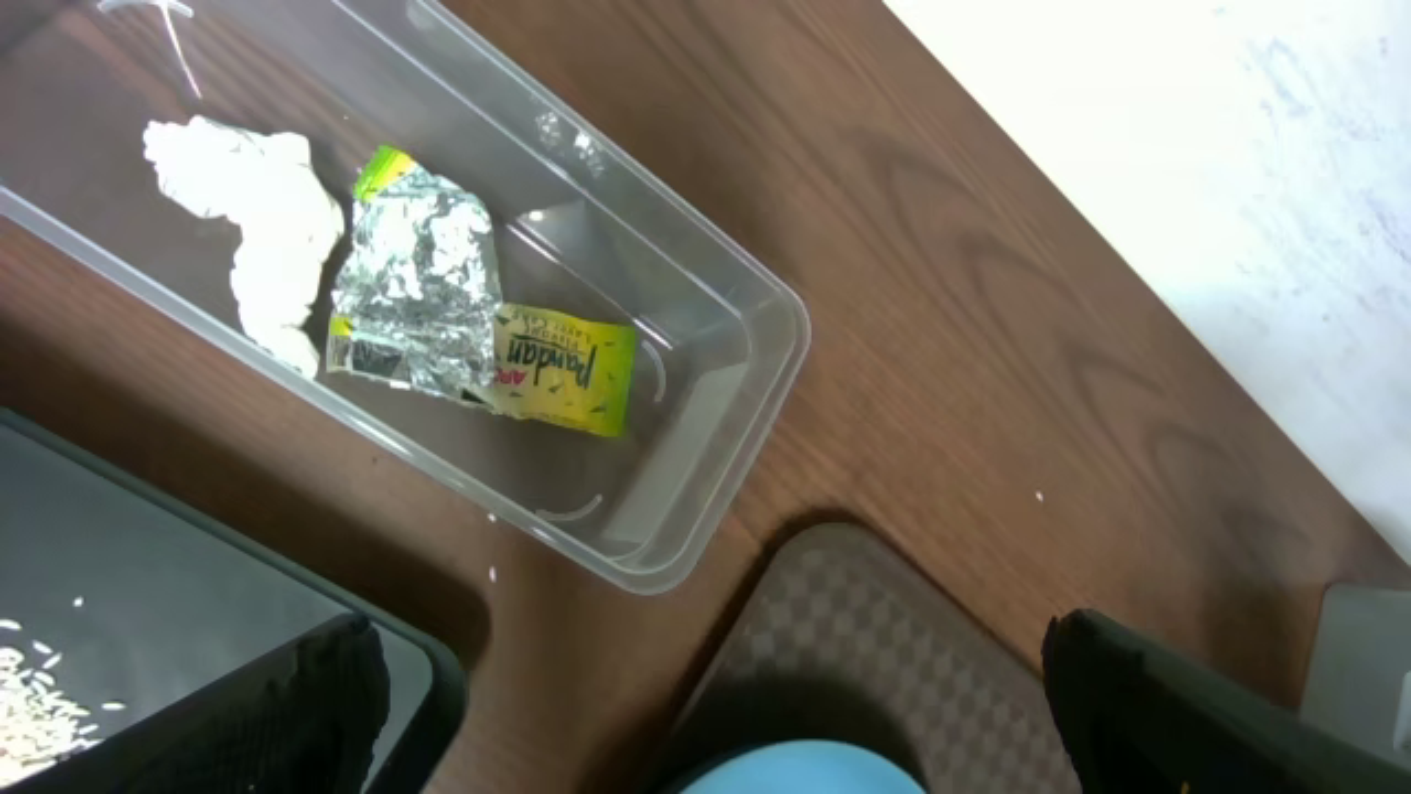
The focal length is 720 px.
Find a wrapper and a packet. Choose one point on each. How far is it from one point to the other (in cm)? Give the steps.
Wrapper: at (419, 298), depth ≈ 29.8 cm
Packet: at (561, 369), depth ≈ 33.1 cm
Gap in the image plane ≈ 5.9 cm
Depth gap = 33.1 − 29.8 = 3.3 cm
Distance = √(gap in the image plane² + depth gap²) = √(5.9² + 3.3²) = 6.8 cm
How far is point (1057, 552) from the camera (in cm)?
46.2
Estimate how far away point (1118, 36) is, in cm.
41.7
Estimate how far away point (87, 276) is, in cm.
27.2
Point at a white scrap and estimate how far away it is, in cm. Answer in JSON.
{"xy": [243, 210], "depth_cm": 27.5}
